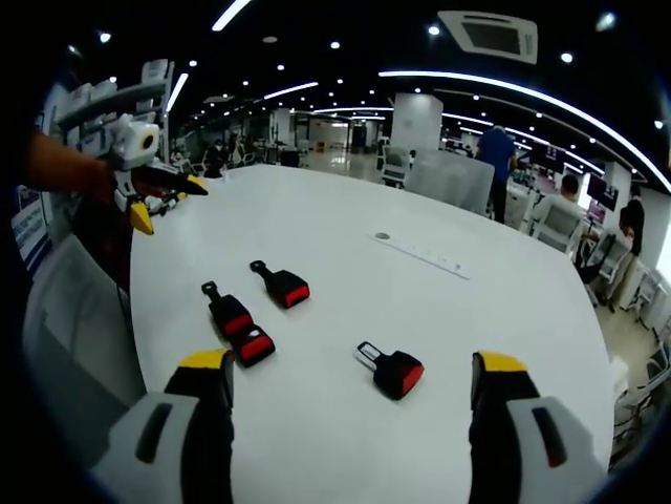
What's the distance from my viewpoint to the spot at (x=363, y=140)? 222.3 inches
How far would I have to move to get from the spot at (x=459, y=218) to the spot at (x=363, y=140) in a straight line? 227.7 inches
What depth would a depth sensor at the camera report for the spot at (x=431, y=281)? 16.5 inches
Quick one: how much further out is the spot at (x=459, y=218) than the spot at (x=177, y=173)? 22.4 inches
